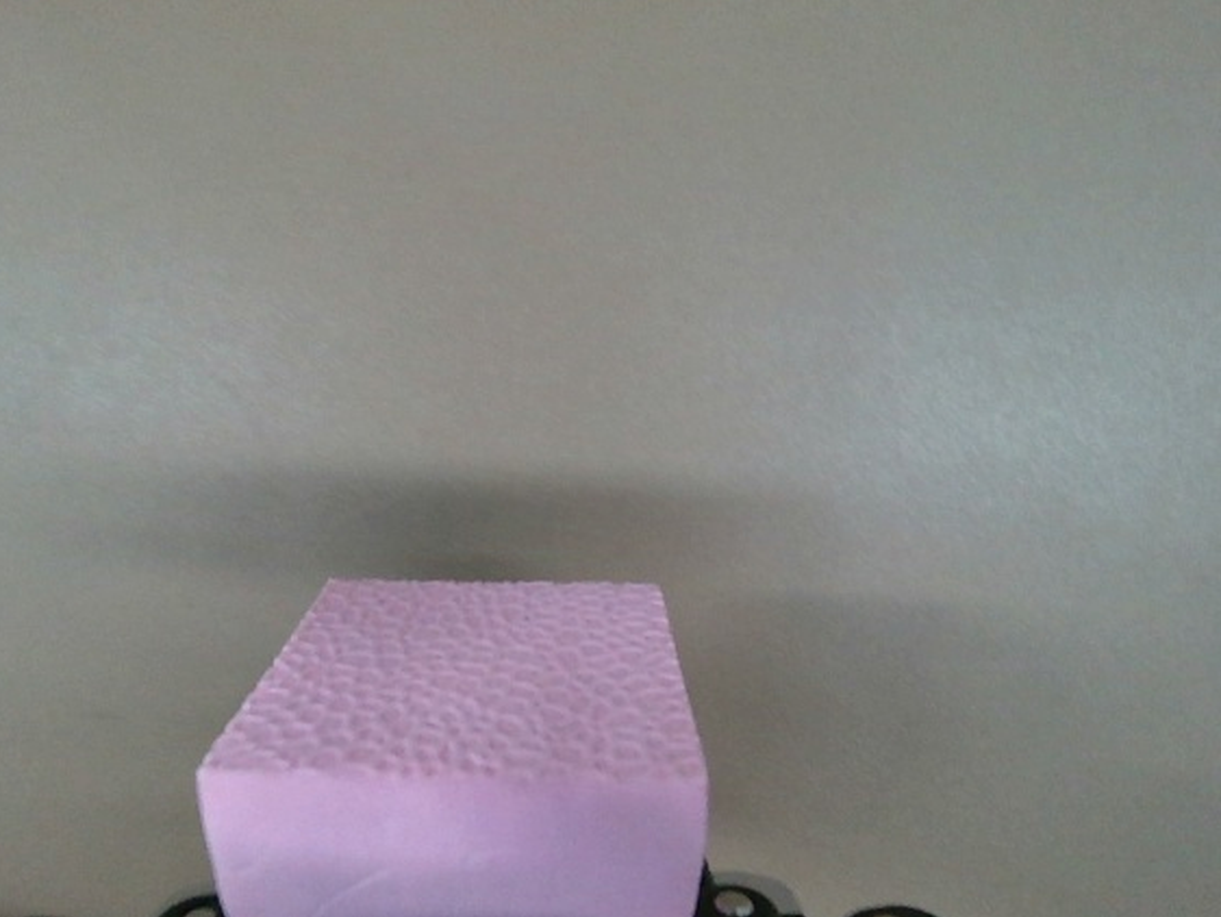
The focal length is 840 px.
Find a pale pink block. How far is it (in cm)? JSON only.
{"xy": [463, 763], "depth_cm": 9.7}
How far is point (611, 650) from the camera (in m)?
0.125
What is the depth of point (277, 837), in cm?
9.9
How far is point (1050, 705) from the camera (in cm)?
22.0
